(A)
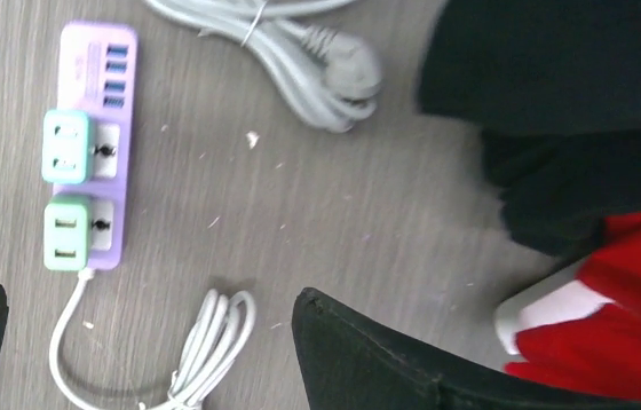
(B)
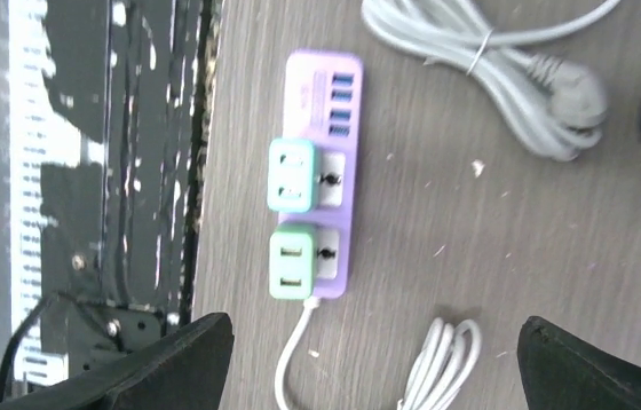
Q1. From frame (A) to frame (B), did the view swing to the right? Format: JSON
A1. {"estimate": "no"}

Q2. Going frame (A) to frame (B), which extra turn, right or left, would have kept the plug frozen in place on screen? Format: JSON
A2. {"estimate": "right"}

